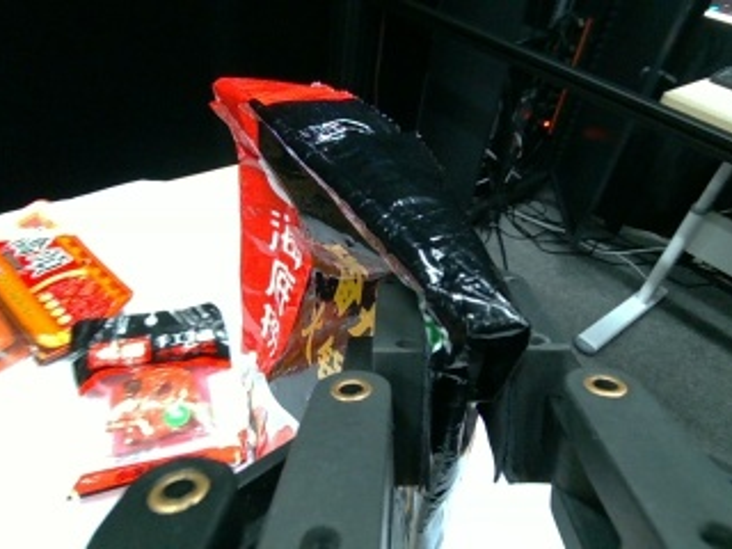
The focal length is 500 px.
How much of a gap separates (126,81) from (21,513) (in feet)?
3.667

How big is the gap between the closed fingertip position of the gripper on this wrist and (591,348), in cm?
149.1

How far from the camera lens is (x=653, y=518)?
0.047 metres

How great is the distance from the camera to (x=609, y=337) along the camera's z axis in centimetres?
146.7

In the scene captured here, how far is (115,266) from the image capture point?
0.506m

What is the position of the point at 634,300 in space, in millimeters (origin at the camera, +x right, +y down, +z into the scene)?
(908, 89, 1605)

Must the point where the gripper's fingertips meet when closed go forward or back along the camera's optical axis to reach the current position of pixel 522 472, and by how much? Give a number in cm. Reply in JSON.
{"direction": "back", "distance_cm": 3.2}

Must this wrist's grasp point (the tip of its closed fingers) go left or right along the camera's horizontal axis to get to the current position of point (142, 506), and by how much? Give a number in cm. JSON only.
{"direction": "left", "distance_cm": 4.2}

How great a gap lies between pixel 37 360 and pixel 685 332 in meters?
1.757

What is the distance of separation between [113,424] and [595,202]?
1540 mm

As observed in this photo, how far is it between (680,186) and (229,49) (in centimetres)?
160.2

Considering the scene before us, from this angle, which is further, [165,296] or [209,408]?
[165,296]

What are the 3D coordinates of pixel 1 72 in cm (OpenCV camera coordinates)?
(-71.5, -39.9, 103.6)

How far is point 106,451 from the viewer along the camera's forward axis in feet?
1.181

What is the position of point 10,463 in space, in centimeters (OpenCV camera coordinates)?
(-23.6, 12.6, 35.0)

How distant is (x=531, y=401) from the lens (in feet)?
0.249

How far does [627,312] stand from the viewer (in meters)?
1.562

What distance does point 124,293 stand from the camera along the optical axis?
0.452 meters

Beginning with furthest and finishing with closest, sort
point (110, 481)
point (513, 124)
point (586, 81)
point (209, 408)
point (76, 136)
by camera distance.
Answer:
point (513, 124)
point (76, 136)
point (586, 81)
point (209, 408)
point (110, 481)

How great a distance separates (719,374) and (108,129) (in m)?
1.834

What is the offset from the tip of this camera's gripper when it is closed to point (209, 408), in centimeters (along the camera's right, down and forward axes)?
(-13.5, 9.4, 27.2)

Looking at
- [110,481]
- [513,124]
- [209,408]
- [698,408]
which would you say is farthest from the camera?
[513,124]

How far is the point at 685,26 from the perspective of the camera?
1257 mm

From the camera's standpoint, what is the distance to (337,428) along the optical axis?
2.43 inches

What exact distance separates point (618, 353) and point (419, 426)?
1.591 m

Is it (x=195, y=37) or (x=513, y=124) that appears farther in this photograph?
(x=513, y=124)
